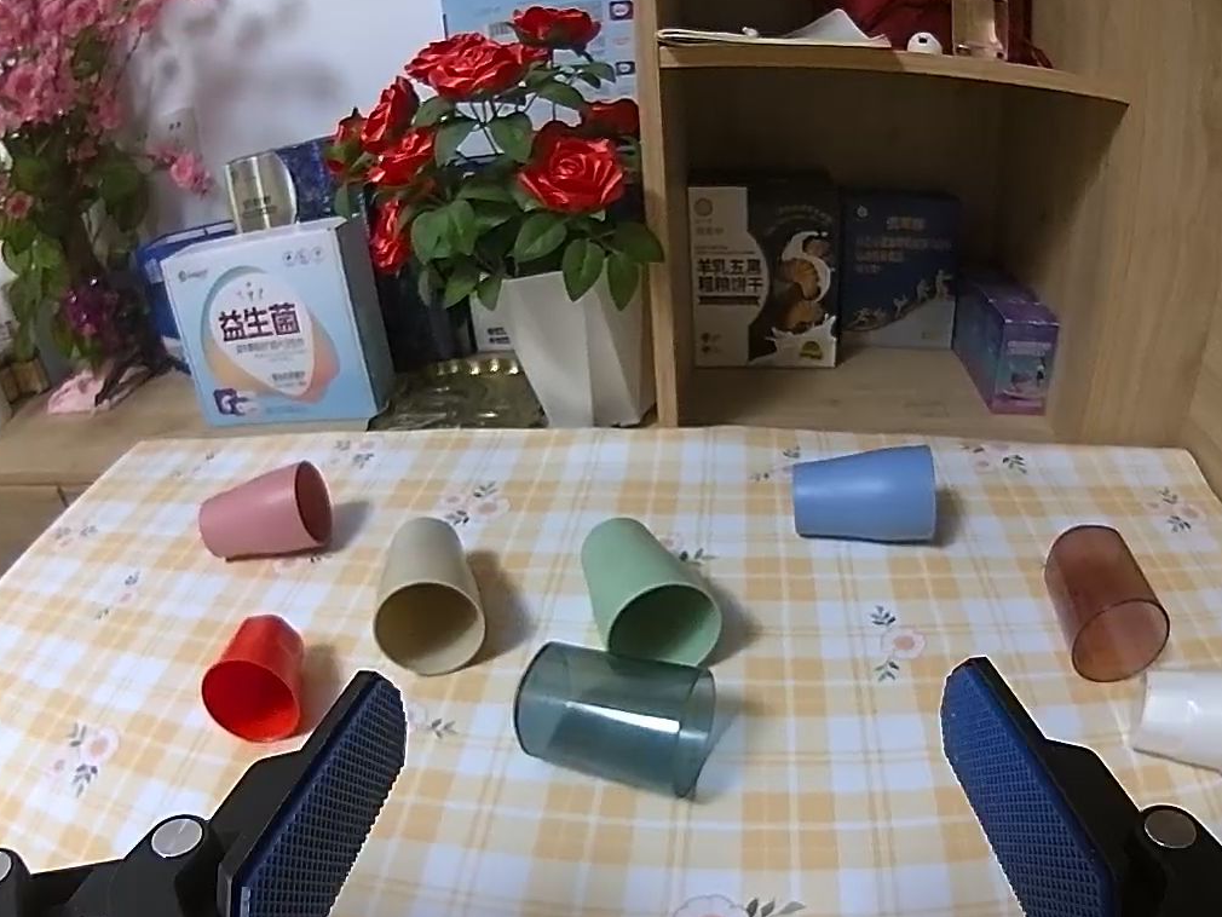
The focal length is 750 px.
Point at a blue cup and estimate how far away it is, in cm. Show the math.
Pixel: (876, 497)
Endpoints: (794, 498), (936, 493)
Size in pixels = sqrt((936 - 794)**2 + (498 - 493)**2) = 142 px
Real size ~ 10.3 cm
Distance from the camera = focal length * real size / size in pixels = 750 * 10.3 / 142 = 54.4 cm
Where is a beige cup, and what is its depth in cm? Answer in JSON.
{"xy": [426, 623], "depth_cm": 48.4}
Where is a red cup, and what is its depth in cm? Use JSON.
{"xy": [252, 688], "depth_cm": 42.1}
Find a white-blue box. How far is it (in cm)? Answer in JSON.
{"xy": [278, 317], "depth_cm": 77.4}
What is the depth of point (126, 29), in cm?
77.6
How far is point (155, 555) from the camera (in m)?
0.576
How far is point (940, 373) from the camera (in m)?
0.865
